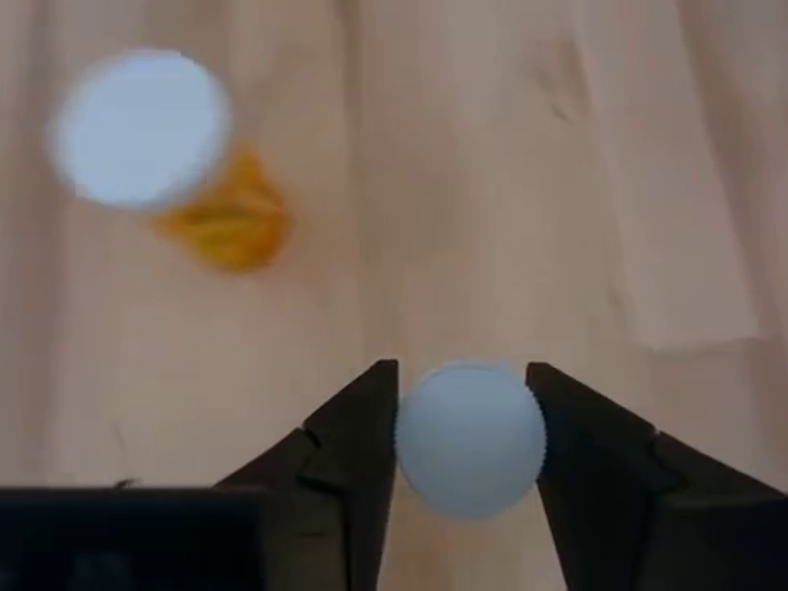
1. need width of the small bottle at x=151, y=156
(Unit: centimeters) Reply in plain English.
About 3.8 centimetres, judging by the image.
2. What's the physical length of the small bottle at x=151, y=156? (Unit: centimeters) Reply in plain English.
Looks like 7.1 centimetres.
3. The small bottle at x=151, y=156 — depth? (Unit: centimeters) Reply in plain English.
It's about 13.2 centimetres away.
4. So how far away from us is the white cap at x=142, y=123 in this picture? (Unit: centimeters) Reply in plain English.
I'd estimate 13.5 centimetres.
